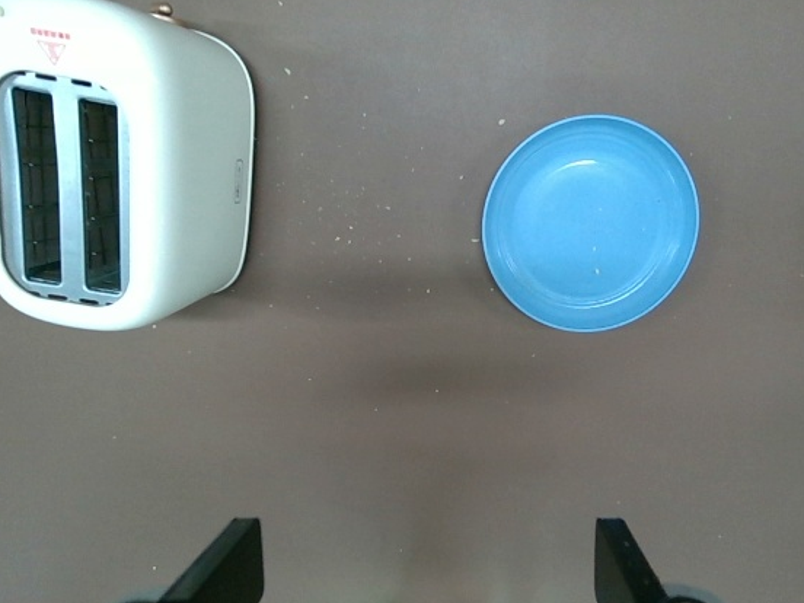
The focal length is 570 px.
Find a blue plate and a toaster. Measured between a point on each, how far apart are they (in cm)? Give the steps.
Blue plate: at (589, 229), depth: about 53.4 cm
Toaster: at (127, 107), depth: about 35.8 cm
Gap in the image plane: about 33.7 cm
Depth gap = 53.4 - 35.8 = 17.6 cm
Straight-line distance = sqrt(gap in the image plane^2 + depth gap^2) = sqrt(33.7^2 + 17.6^2) = 38.0 cm
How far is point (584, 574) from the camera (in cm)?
65.7
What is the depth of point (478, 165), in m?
0.52
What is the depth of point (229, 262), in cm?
50.7
